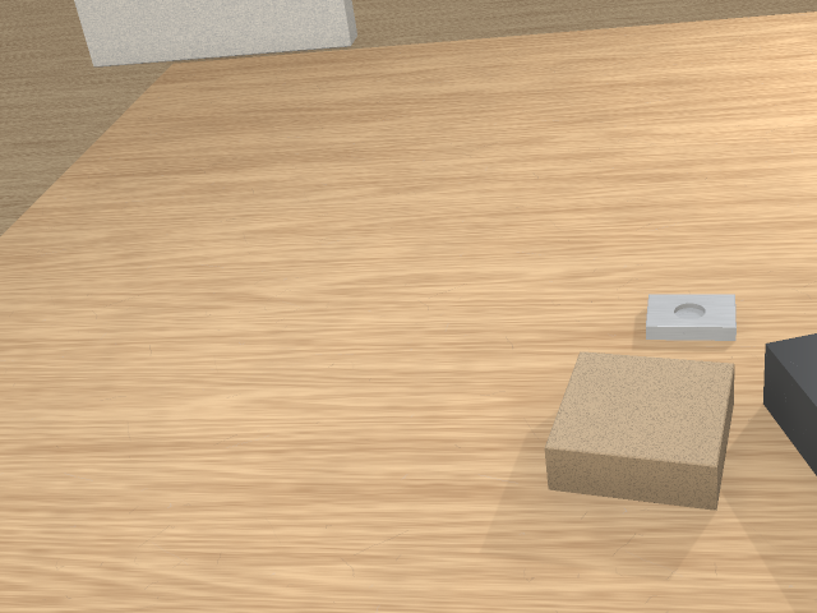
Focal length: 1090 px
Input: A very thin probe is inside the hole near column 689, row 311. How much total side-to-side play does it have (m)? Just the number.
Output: 0.021
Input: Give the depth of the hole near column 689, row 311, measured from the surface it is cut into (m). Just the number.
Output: 0.004
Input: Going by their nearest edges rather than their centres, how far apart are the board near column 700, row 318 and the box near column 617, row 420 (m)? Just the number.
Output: 0.067
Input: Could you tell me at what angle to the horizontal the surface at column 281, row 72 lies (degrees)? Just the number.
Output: 0
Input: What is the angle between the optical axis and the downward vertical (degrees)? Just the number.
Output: 59
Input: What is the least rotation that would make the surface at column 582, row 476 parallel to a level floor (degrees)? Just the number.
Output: 90
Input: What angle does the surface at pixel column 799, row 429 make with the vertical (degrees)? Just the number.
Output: 0
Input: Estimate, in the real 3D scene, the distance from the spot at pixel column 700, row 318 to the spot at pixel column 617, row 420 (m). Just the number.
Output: 0.154
